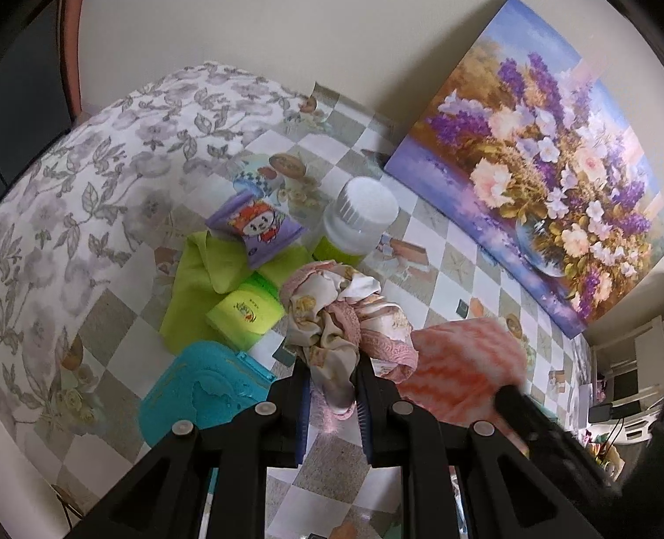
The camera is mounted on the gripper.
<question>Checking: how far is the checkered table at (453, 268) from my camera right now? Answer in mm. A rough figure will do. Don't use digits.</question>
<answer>Three hundred sixty-seven millimetres.</answer>
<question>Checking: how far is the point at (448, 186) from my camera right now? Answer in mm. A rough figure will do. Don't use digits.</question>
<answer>Three hundred eighty-five millimetres.</answer>
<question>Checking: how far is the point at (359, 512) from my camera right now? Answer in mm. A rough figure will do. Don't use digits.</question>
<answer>One hundred eighty-four millimetres.</answer>
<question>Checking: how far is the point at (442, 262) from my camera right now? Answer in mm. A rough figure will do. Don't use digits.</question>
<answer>Three hundred sixty-four millimetres.</answer>
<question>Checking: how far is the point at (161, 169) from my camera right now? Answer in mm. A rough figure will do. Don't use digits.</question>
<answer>Two hundred seventy-five millimetres.</answer>
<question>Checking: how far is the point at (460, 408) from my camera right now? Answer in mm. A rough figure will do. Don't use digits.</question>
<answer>One hundred thirty-nine millimetres.</answer>
